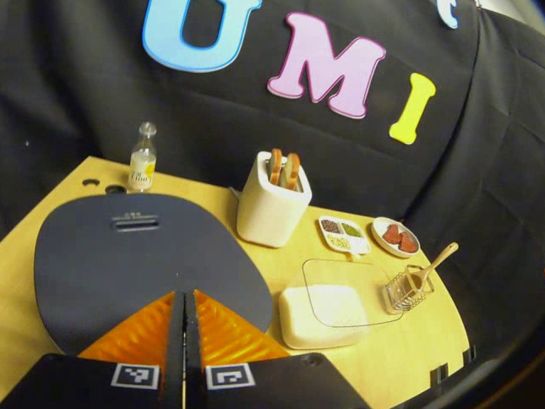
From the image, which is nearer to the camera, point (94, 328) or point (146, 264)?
point (94, 328)

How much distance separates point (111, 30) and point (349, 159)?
858 millimetres

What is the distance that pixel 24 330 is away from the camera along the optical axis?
8.43 inches

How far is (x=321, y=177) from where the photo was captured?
35.54 inches

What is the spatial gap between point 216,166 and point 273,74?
13.93 inches

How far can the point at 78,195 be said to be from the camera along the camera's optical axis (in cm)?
50.1

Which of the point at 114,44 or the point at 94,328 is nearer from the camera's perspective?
the point at 94,328

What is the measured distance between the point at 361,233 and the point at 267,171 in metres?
0.41

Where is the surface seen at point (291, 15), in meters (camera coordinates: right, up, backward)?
(0.102, 0.577, -0.582)

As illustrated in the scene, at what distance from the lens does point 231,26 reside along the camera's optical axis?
0.57 metres

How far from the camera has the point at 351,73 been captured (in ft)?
2.36

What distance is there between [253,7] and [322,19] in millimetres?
208

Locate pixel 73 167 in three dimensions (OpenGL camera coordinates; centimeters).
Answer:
(-60.9, 11.7, -65.9)

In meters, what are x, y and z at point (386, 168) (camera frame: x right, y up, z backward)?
(0.434, 0.130, -0.937)

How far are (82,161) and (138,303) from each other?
0.70m

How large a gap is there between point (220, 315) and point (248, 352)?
40 millimetres

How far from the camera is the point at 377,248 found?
77.1 cm

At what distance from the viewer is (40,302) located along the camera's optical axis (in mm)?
146

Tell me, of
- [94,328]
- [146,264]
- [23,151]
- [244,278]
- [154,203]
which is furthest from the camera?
[23,151]

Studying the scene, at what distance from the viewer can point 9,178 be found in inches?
21.09

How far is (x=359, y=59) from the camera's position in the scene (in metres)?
0.69

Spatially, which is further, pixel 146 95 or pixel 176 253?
pixel 146 95

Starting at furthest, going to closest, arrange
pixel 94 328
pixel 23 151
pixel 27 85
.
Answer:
pixel 23 151 > pixel 27 85 > pixel 94 328
